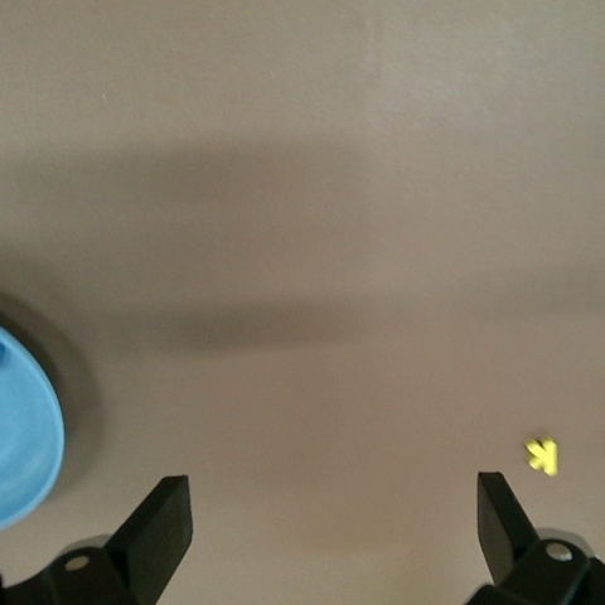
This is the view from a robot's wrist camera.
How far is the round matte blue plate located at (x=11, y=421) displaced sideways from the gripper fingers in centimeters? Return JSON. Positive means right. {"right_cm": -24}
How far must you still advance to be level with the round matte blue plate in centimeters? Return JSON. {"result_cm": 19}
